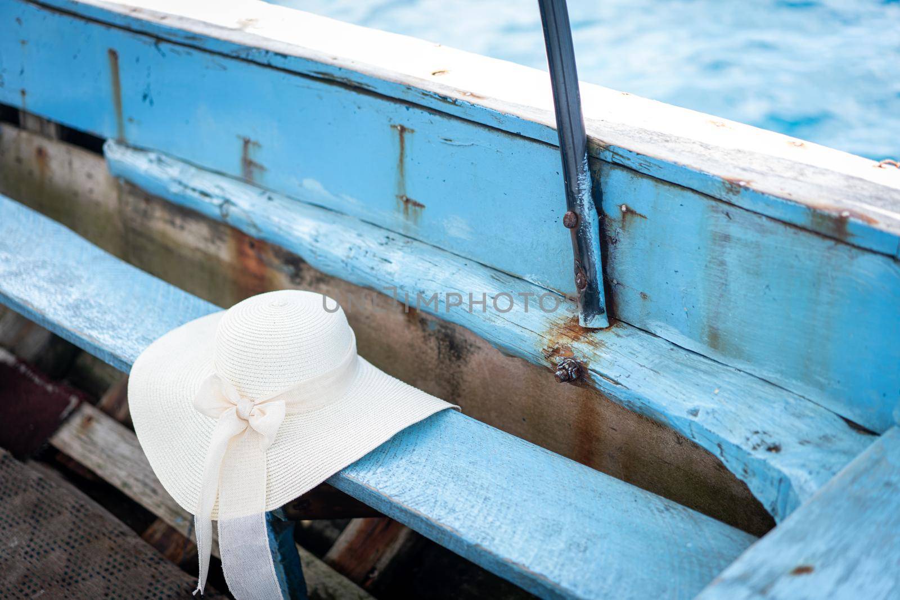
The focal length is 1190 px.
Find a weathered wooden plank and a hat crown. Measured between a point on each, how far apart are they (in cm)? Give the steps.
Weathered wooden plank: pixel (544, 338), depth ≈ 161.5 cm
Hat crown: pixel (279, 340), depth ≈ 148.0 cm
Offset across the image ≈ 34.0 cm
Depth offset = 161.5 - 148.0 = 13.5 cm
Total distance = sqrt(offset across the image^2 + depth offset^2) = sqrt(34.0^2 + 13.5^2) = 36.6 cm
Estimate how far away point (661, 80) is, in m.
2.336
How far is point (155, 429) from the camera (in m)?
1.526
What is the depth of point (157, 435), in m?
1.519
